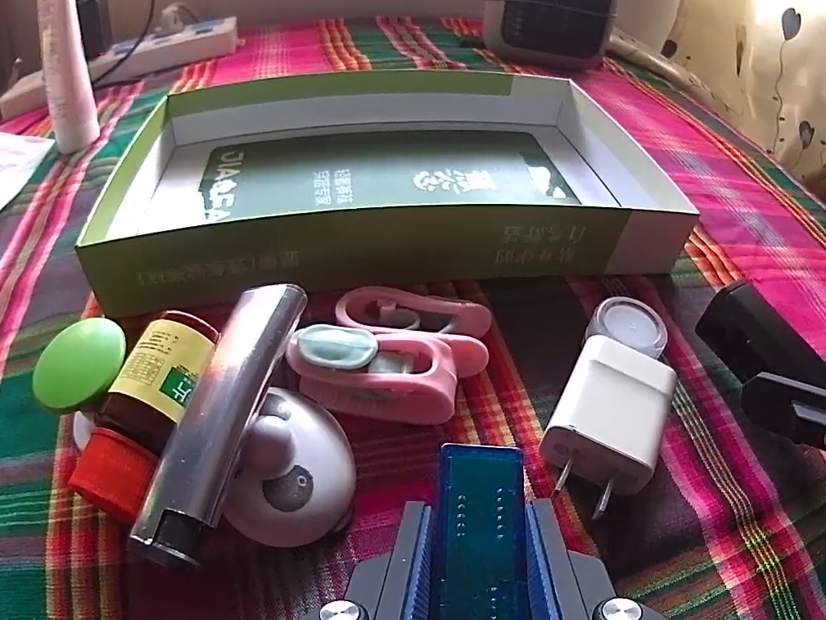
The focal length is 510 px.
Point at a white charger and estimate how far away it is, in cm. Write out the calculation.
Location: (608, 418)
Opposite edges: (556, 407), (658, 453)
Apparent span = √((658 - 556)² + (453 - 407)²) = 112 px
True span ≈ 3.2 cm
Depth = focal length × true span / apparent span = 510 × 3.2 / 112 = 14.6 cm
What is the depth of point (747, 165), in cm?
33.7
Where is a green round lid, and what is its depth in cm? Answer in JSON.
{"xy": [81, 363], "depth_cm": 10.9}
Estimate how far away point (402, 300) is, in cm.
15.7
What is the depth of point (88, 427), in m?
0.126
